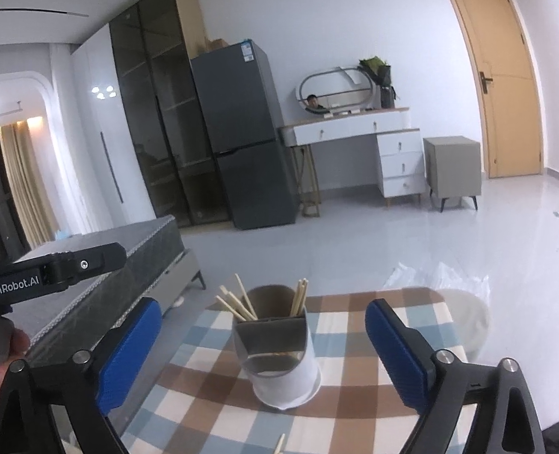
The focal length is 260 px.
What distance separates the spot at (385, 59) from the spot at (366, 63) in meters? 0.27 meters.
The spot at (385, 260) is how far from the camera in meters? 1.29 meters.
Please report the distance between the lens and the spot at (149, 397). Measure in meters. 0.39 meters.
Quick one: the spot at (128, 137) or the spot at (366, 63), which is farther out from the camera? The spot at (128, 137).
Distance between the spot at (183, 11) and the spot at (149, 397) please
Measure in meters. 2.53 meters.
Need the closer of the spot at (303, 342) and the spot at (385, 59) to the camera. The spot at (303, 342).
Find the depth of the spot at (183, 11). Measure in meters. 1.57 meters.
